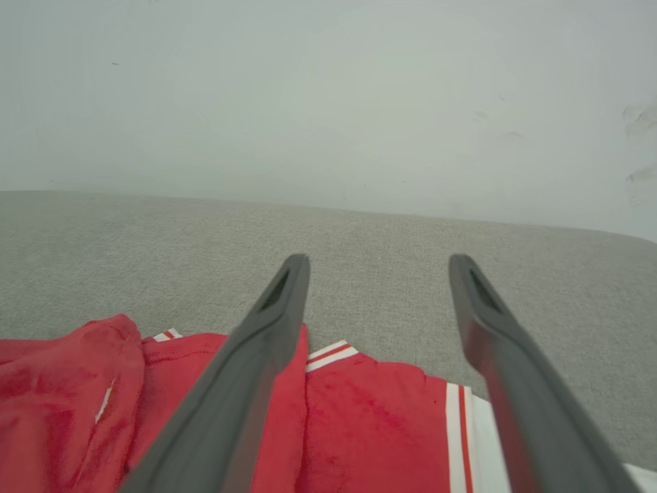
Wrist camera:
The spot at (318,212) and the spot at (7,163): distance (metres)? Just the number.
0.772

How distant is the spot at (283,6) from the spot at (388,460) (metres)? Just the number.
0.559

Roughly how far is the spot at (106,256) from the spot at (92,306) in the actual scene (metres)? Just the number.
0.084

